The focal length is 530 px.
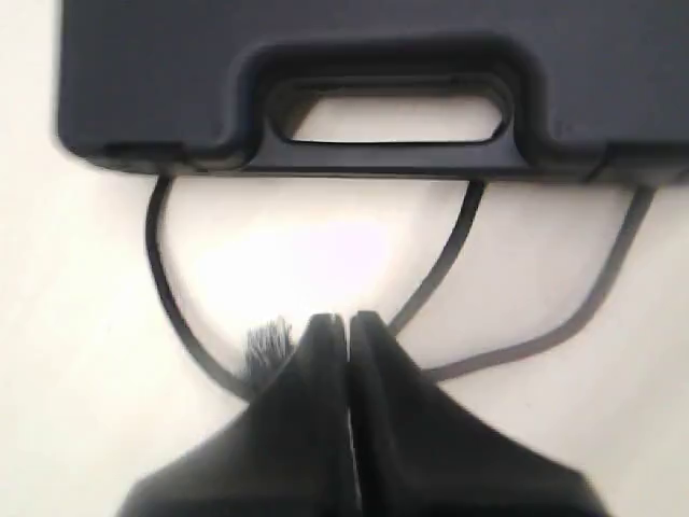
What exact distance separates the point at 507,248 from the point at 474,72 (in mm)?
43

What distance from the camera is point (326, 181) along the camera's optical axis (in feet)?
0.465

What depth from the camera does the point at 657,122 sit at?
0.355ft

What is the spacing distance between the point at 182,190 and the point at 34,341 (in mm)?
68

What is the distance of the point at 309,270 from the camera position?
145 mm

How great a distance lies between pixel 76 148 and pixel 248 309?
6.1 cm

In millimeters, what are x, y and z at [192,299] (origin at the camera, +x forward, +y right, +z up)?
(153, -43, -19)

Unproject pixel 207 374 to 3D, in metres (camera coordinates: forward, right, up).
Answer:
(0.153, -0.039, -0.040)

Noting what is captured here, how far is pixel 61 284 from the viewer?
160 millimetres

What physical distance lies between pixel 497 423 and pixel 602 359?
31 mm

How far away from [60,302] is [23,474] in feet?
0.202

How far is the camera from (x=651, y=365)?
0.421 ft

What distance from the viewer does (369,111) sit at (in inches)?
5.41

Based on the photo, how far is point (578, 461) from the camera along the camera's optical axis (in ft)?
0.440

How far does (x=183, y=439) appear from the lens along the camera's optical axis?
6.20 inches

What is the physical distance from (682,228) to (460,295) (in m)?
0.052

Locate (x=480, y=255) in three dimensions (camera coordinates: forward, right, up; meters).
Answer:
(0.132, 0.034, -0.005)

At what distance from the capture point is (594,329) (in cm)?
12.8
